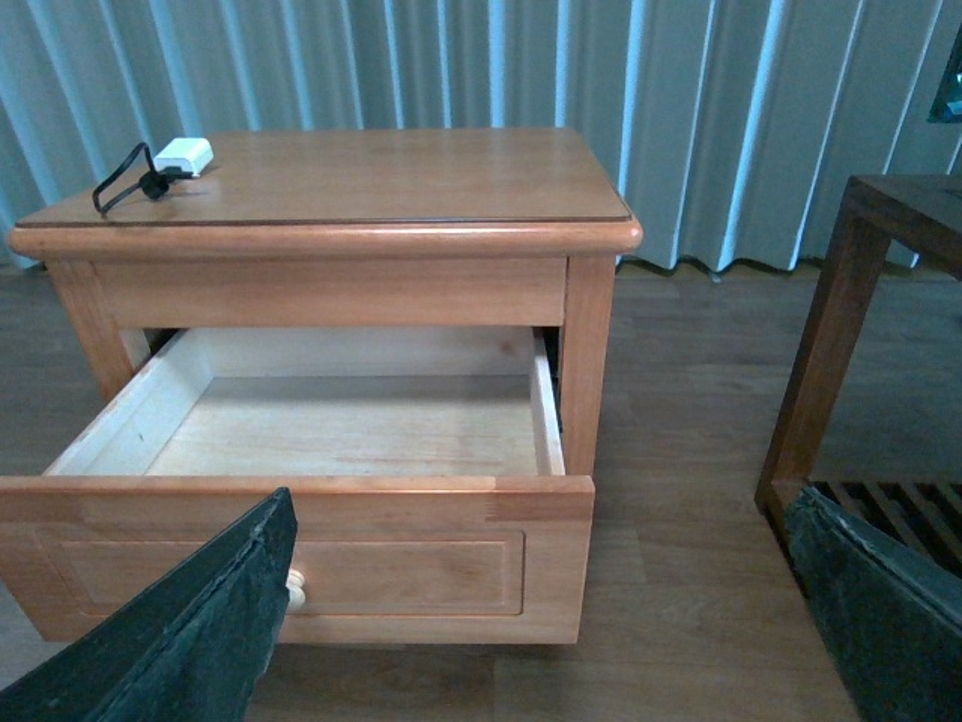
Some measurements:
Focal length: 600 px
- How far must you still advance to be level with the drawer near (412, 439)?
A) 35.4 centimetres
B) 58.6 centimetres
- A
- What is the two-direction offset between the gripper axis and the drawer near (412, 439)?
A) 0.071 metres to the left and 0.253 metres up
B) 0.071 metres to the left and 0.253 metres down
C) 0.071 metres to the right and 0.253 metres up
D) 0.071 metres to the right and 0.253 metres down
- B
